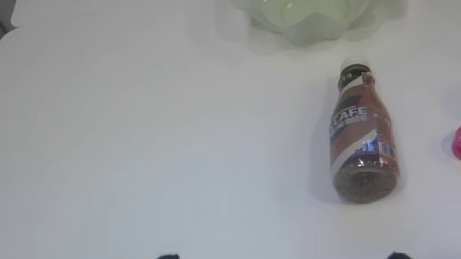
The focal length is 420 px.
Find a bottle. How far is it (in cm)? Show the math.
Location: (363, 155)
Endpoints: (329, 135), (391, 125)
Size in the image = sqrt((391 - 329)**2 + (135 - 125)**2) = 63 px
Real size ~ 5.5 cm
Distance = focal length * real size / size in the image = 420 * 5.5 / 63 = 36.7 cm
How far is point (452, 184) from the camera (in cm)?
38.5
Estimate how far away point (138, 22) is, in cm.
61.3
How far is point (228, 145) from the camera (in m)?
0.448
